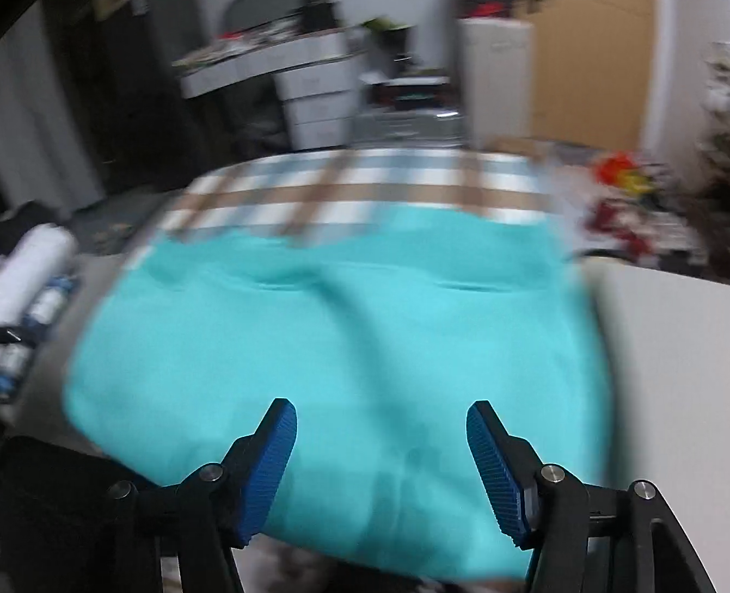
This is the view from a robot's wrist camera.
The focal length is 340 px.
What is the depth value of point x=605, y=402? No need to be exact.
about 9 in
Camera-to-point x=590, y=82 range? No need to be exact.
about 49 in
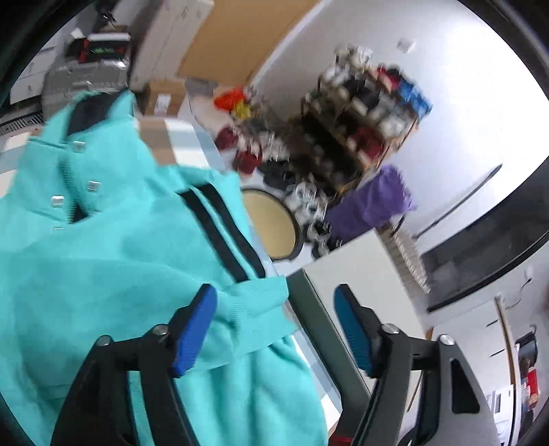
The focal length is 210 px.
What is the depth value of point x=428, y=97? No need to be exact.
about 31 in
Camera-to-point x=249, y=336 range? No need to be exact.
about 8 in
